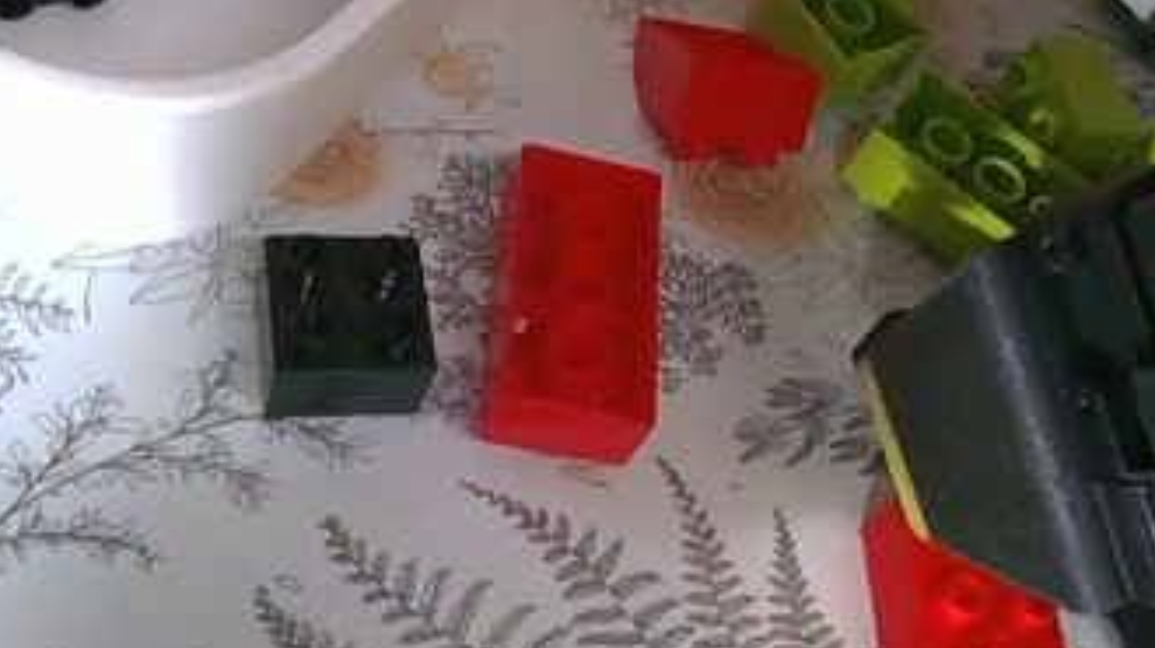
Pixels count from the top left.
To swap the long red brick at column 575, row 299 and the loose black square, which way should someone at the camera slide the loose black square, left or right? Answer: Right
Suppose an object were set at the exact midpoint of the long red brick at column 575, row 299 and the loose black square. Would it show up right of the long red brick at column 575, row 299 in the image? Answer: No
